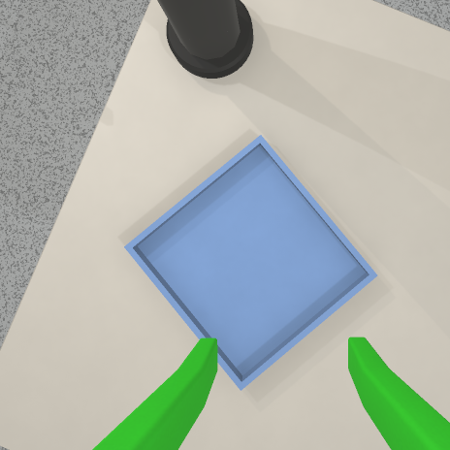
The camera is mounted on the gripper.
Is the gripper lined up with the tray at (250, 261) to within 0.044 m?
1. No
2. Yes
2
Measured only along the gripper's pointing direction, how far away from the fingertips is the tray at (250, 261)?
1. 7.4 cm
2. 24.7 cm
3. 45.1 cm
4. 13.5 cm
2
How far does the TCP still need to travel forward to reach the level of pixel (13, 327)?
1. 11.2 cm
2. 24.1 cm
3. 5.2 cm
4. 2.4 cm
2
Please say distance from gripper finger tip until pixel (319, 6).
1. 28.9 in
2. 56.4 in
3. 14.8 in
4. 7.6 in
3
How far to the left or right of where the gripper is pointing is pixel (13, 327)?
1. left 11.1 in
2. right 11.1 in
1
